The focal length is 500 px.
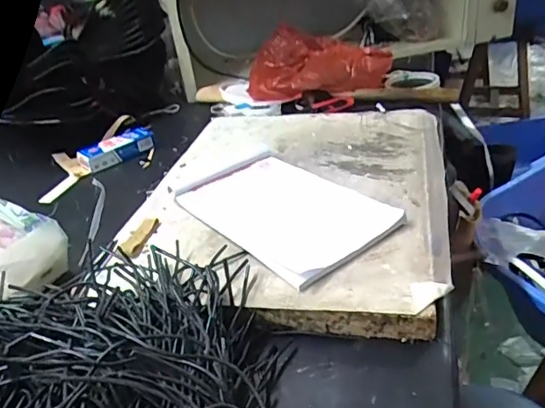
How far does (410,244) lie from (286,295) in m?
0.119

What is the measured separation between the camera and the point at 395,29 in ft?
3.602

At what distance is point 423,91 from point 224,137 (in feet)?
1.057

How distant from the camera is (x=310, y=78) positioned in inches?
31.34

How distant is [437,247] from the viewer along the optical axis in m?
0.427

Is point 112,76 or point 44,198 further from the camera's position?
point 112,76

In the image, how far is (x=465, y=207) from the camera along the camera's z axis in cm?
60.6

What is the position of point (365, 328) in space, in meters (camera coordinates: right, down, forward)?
(0.069, 0.092, 0.371)

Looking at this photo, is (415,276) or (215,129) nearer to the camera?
(415,276)

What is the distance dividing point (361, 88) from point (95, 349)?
0.621 m

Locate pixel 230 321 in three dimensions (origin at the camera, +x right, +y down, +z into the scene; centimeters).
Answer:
(-3.1, 8.8, 37.8)

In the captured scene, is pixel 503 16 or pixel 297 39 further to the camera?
pixel 503 16

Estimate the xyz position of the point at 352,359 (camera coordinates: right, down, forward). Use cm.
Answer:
(5.7, 11.0, 35.4)

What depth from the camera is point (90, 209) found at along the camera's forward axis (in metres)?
0.621

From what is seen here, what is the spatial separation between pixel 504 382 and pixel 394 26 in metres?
0.839

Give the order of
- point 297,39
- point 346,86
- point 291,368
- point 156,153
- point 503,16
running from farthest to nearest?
point 503,16 → point 297,39 → point 346,86 → point 156,153 → point 291,368

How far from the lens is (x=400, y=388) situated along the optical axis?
331 mm

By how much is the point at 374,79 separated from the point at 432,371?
577 millimetres

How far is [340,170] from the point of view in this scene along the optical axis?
1.814ft

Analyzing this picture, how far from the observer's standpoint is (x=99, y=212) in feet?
1.910

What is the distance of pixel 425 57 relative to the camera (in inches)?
40.64

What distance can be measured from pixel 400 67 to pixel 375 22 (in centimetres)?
27.8

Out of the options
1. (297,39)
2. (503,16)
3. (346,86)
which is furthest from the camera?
(503,16)
